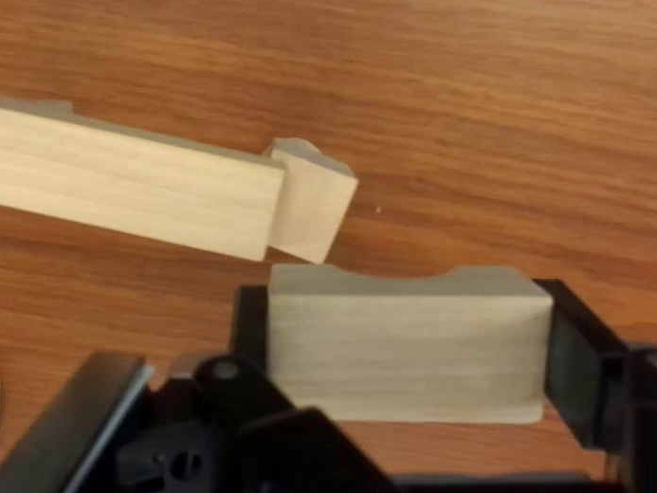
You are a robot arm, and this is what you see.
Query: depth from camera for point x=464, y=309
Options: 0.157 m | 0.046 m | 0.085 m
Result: 0.157 m
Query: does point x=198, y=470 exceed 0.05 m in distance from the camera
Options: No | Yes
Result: Yes
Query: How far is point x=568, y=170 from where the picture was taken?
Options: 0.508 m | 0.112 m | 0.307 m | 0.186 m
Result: 0.307 m
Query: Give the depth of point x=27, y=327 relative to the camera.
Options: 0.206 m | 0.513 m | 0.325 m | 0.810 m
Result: 0.325 m
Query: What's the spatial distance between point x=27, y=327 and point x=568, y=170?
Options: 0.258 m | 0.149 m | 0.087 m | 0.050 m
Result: 0.258 m
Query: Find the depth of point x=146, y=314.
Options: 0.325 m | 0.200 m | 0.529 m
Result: 0.325 m
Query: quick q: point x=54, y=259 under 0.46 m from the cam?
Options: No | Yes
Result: Yes
